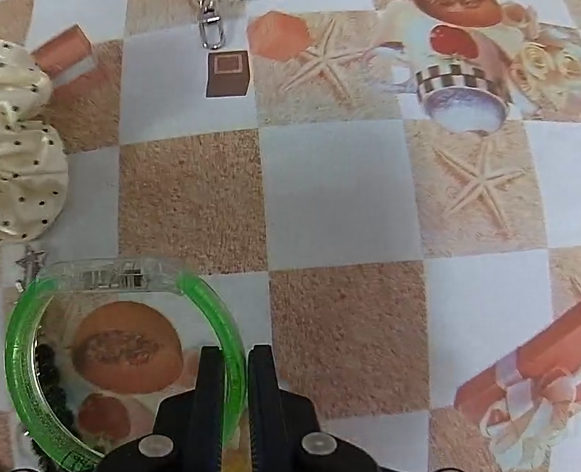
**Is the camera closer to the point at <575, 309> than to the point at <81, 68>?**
yes

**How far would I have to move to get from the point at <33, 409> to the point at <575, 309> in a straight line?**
219 mm

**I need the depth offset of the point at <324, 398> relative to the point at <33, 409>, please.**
38 mm

